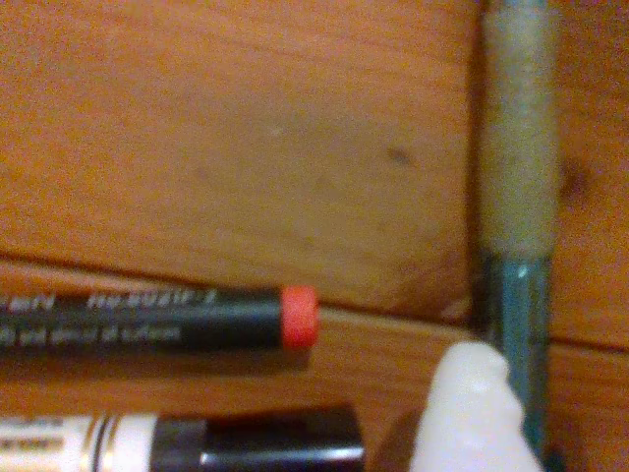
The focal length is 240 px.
The estimated depth of the black pen at <157, 319> from the camera is 83 millimetres.
The direct distance between the desk at <246, 148> and the black pen at <157, 319> works out to 69 millimetres.
As far as I can tell, the desk at <246, 148> is 94 millimetres from the camera.
The distance of point <172, 405> from point <48, 110> is about 124 millimetres.
